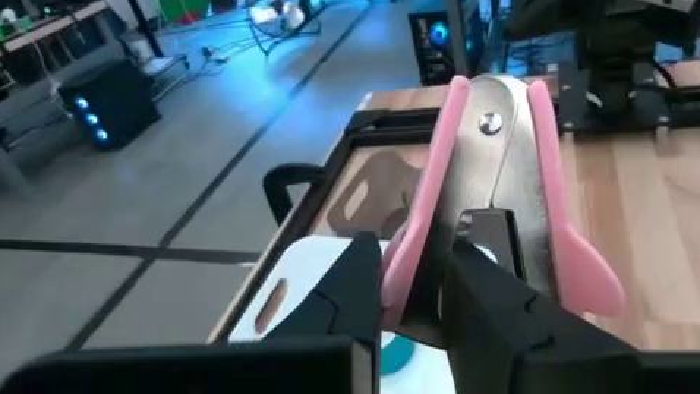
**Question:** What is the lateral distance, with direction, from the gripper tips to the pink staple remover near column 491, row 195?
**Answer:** Seen from the wrist camera, the pink staple remover near column 491, row 195 is offset from the fingertips by 1.5 centimetres to the right.

